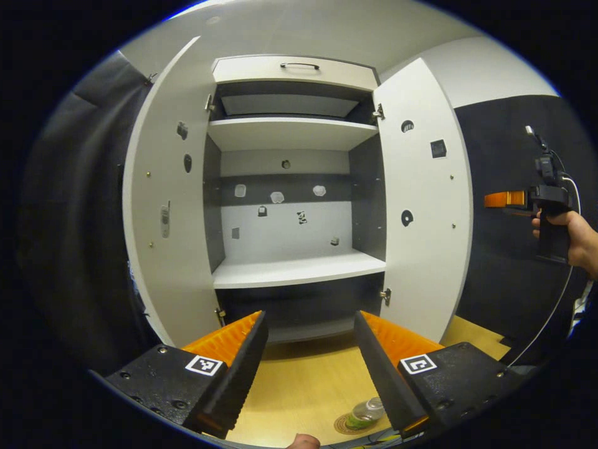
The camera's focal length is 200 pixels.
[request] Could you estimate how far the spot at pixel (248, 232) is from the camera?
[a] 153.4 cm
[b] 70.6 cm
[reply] b
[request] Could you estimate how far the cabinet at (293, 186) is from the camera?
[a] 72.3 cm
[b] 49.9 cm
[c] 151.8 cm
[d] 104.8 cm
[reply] a
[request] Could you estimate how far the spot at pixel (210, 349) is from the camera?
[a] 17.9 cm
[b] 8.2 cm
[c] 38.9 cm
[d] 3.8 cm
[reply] b
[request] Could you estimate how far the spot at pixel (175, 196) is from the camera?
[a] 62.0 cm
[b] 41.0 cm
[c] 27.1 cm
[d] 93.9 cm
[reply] c
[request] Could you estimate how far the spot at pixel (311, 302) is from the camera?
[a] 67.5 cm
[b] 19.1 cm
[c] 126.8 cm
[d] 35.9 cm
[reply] a
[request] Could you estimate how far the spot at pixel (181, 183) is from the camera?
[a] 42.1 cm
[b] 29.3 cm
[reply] b
